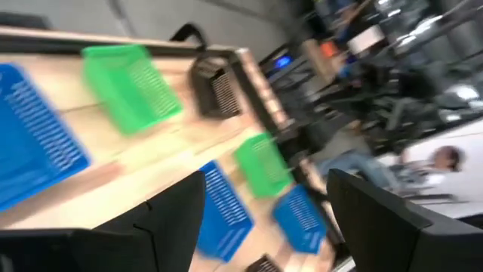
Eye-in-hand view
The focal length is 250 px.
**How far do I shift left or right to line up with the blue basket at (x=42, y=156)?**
left 27.8 centimetres

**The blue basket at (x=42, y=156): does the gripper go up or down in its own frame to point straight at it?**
down

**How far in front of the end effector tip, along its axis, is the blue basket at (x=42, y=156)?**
19.6 centimetres

